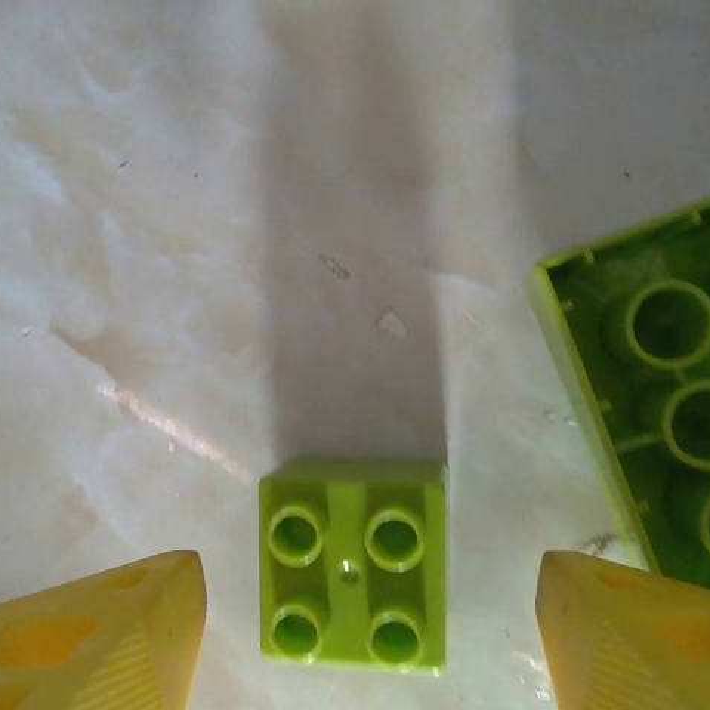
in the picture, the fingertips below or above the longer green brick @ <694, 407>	Below.
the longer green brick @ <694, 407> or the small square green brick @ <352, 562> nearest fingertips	The small square green brick.
